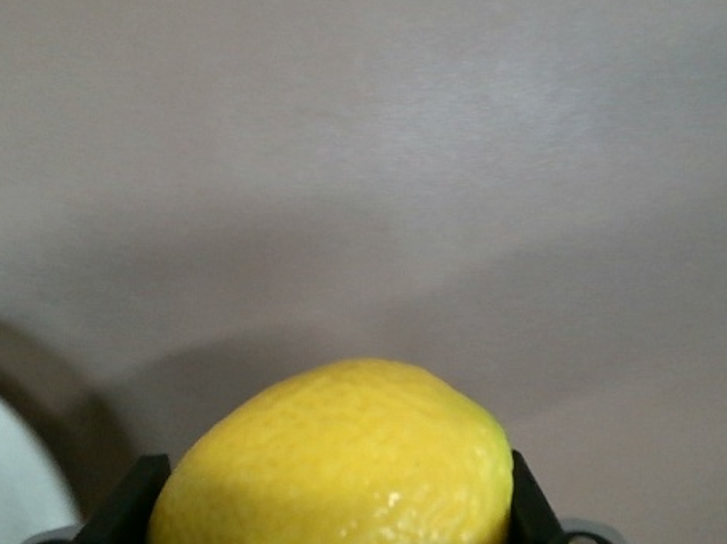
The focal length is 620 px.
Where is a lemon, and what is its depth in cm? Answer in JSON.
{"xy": [348, 498], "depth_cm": 11.5}
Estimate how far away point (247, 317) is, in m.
0.241
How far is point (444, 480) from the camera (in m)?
0.120
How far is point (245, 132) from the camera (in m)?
0.235
